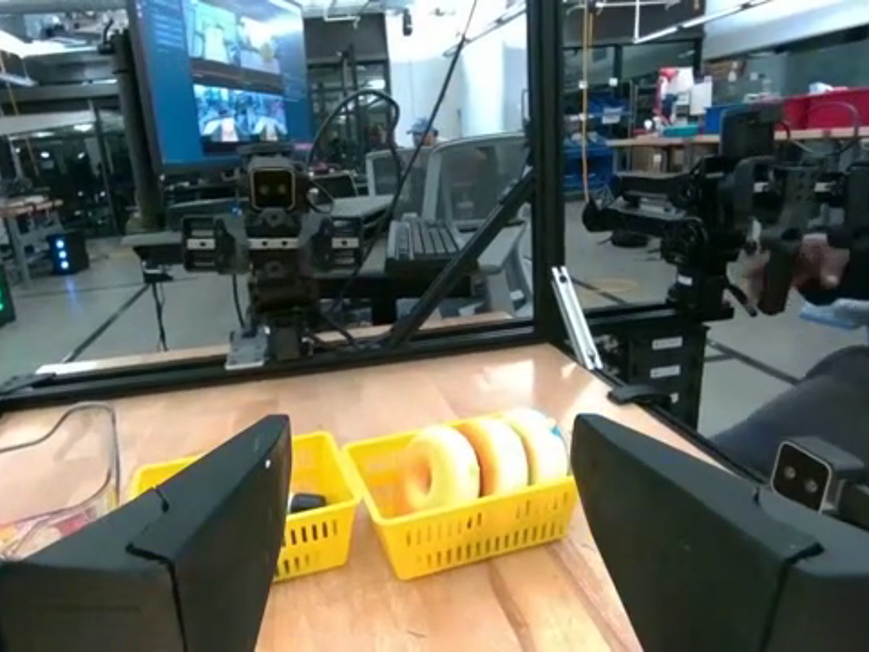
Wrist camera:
**Question:** how far left right up down to get on the doughnut near <440, 468>
Answer in a sentence.
**Answer:** Pointing the fingers straight at the doughnut near <440, 468> calls for a shift of 3.6cm to the right and 18.2cm down.

**Question:** The doughnut near <440, 468> — how far ahead of the fingertips along the approach axis? Answer in a sentence.
**Answer:** Along where the gripper points, the separation between its tips and the doughnut near <440, 468> is 26.9cm.

